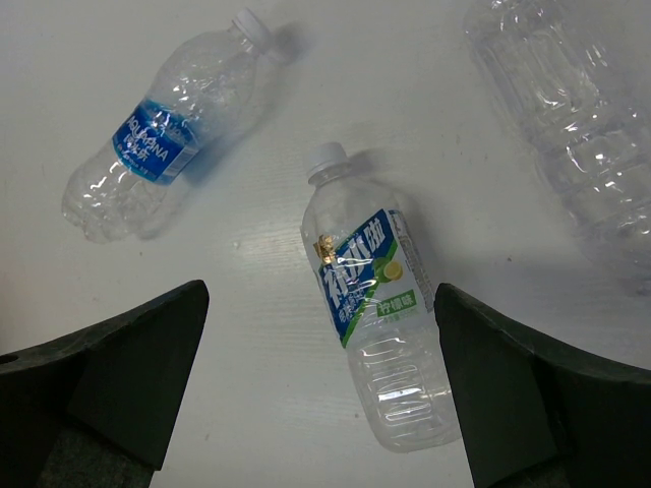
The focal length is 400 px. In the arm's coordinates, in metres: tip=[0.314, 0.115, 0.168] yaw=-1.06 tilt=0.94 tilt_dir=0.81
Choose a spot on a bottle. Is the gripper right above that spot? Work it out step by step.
Bottle: at (362, 254)
Going straight down, the gripper lands at: (381, 276)
Offset right in the image ≈ -0.011 m
Offset up in the image ≈ 0.012 m
Image right, in the arm's axes = (cos(yaw), sin(yaw)) = (cos(-1.06), sin(-1.06)) = (0.489, -0.872)
Image up, in the arm's axes = (-sin(yaw), cos(yaw)) = (0.872, 0.489)
Move = offset right × image right + offset up × image up = -0.011 × (0.489, -0.872) + 0.012 × (0.872, 0.489) = (0.005, 0.015) m
Target = tip + move = (0.314, 0.115) + (0.005, 0.015) = (0.319, 0.130) m
Length of the move = √(0.005² + 0.015²) = 0.016 m
Lined up (within 0.02 m)? 0.016 < 0.02, so yes
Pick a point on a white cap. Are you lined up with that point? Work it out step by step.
White cap: at (329, 155)
Going straight down, the gripper lands at: (381, 276)
Offset right in the image ≈ -0.041 m
Offset up in the image ≈ 0.077 m
Image right, in the arm's axes = (cos(yaw), sin(yaw)) = (cos(-1.06), sin(-1.06)) = (0.489, -0.872)
Image up, in the arm's axes = (-sin(yaw), cos(yaw)) = (0.872, 0.489)
Move = offset right × image right + offset up × image up = -0.041 × (0.489, -0.872) + 0.077 × (0.872, 0.489) = (0.047, 0.073) m
Target = tip + move = (0.314, 0.115) + (0.047, 0.073) = (0.361, 0.188) m
Length of the move = √(0.047² + 0.073²) = 0.087 m
Lined up (within 0.02 m)? 0.087 ≥ 0.02, so no
